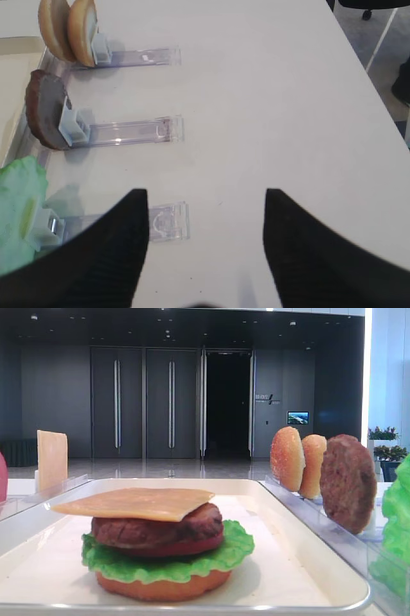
Determine the displacement, expressed in the gripper frame, that brings the fingertips to the lettuce located at (x=20, y=211). Answer in mm. Roughly is fine. Number only. Positive means right and up and forward.

(-163, -89, +132)

